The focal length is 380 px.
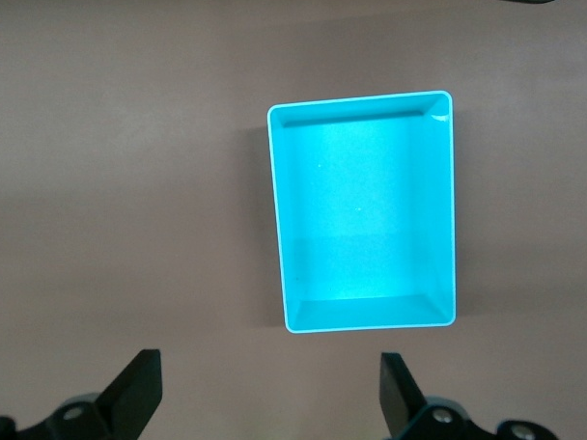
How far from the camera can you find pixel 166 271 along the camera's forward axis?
0.657 meters

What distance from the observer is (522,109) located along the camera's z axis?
0.576 m

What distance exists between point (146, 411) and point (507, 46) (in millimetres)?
666

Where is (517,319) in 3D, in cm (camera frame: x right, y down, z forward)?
(38.0, 17.0, 62.3)

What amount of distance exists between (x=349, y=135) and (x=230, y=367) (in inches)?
17.99

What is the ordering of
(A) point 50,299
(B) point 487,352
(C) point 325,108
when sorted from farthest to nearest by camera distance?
(A) point 50,299, (B) point 487,352, (C) point 325,108

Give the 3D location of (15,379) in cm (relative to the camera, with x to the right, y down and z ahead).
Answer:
(-52.8, 30.4, 71.0)

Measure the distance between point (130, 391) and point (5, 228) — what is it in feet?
2.345

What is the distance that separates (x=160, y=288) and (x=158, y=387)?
0.544m

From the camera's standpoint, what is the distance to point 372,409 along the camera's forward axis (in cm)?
66.5

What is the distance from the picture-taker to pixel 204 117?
614 millimetres

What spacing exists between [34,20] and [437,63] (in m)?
0.653

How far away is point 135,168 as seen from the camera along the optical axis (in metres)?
0.635

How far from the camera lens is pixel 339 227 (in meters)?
0.624

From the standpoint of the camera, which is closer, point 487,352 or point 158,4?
point 158,4

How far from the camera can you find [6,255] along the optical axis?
675 mm

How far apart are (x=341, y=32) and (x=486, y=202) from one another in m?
0.356

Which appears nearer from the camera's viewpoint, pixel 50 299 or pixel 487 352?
pixel 487 352

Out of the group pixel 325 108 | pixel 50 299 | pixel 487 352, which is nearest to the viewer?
pixel 325 108

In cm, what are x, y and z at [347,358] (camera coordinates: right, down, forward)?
(9.5, 24.5, 65.5)

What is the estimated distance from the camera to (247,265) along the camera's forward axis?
64.4cm

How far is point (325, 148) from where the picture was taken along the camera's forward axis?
1.992 ft

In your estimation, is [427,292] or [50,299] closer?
[427,292]
